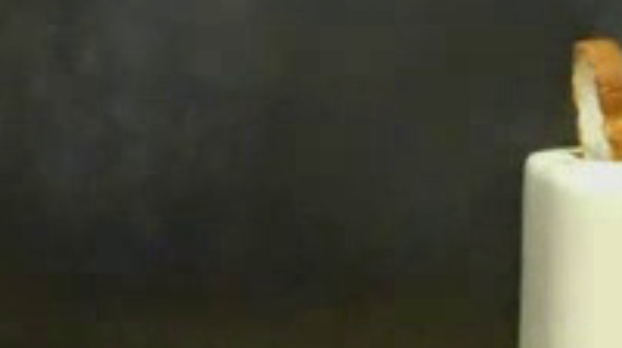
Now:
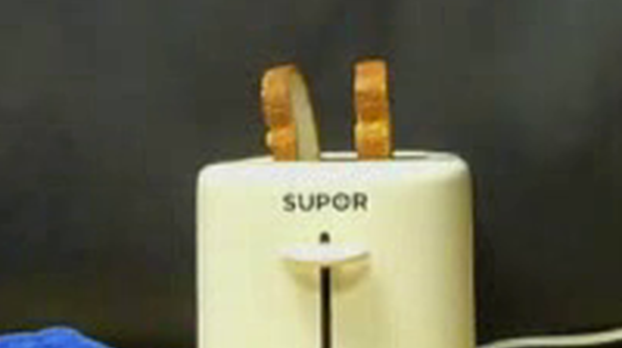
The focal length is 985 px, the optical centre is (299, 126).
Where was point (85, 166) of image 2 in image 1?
[297, 159]
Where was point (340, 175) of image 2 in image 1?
out of view
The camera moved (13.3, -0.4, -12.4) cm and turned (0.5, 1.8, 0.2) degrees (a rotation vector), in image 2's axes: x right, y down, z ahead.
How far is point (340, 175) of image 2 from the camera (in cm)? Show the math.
Match in image 1: out of view, so can't triangulate
Estimated depth ≈ 43.4 cm
